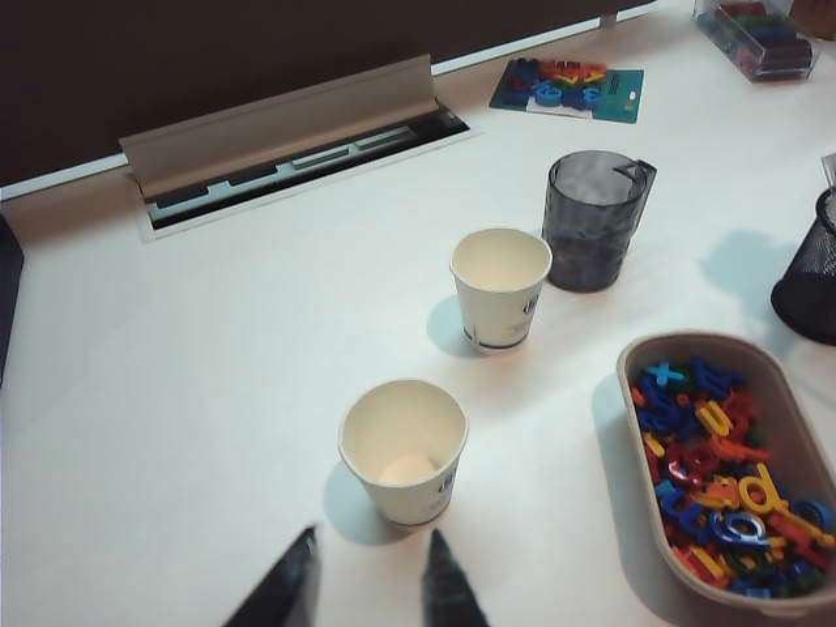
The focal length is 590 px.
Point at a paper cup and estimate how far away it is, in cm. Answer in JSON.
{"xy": [405, 430], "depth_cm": 39.5}
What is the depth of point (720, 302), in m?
0.511
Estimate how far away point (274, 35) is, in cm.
66.4
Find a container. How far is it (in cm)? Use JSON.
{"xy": [797, 460], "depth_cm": 37.4}
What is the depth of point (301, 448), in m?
0.434
